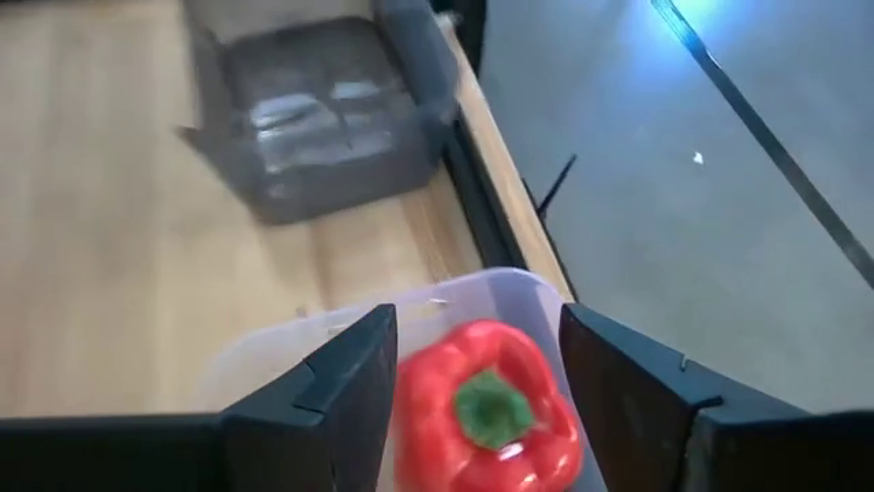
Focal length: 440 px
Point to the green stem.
[486, 409]
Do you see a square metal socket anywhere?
No
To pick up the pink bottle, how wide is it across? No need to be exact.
Can't see any pink bottle
